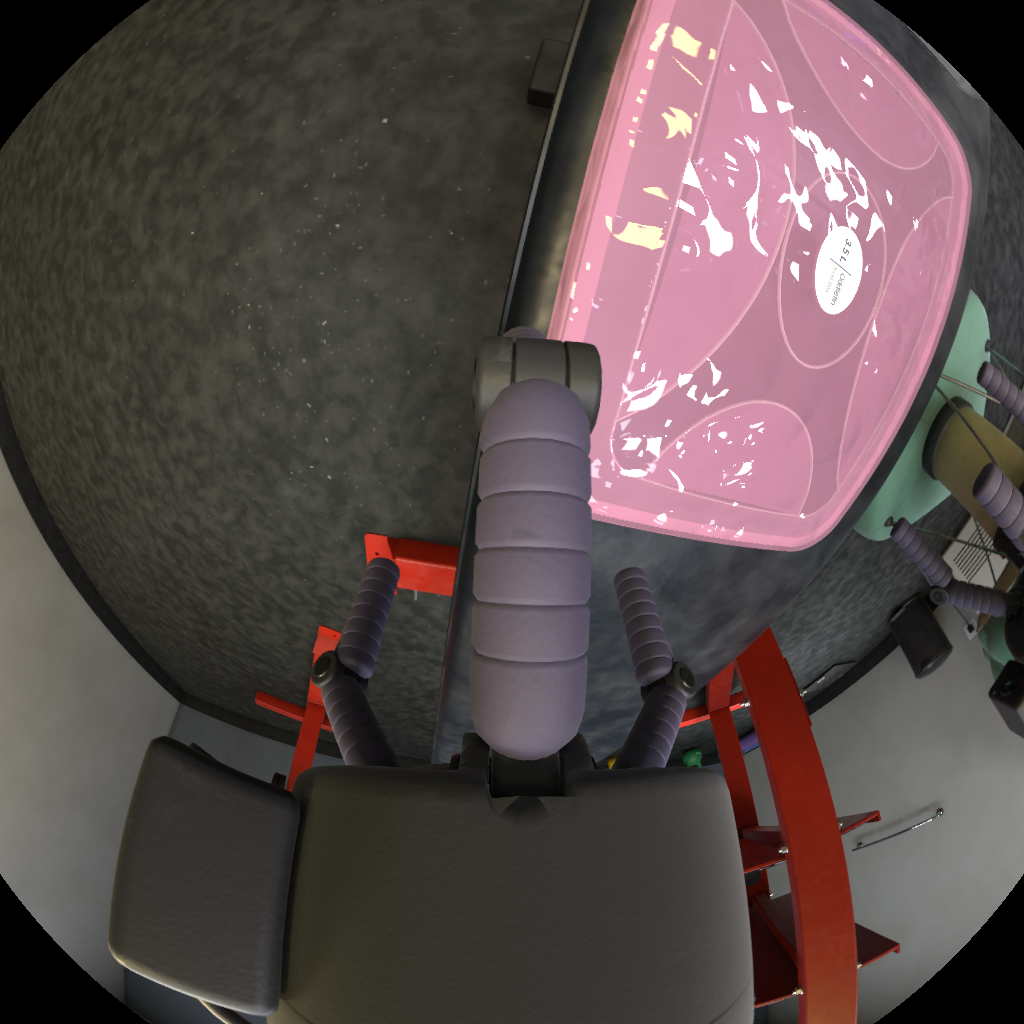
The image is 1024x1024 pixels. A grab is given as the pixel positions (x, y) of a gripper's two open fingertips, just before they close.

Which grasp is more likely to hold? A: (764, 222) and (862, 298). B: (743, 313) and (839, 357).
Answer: A

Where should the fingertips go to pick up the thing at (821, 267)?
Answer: [[784, 311], [849, 223]]

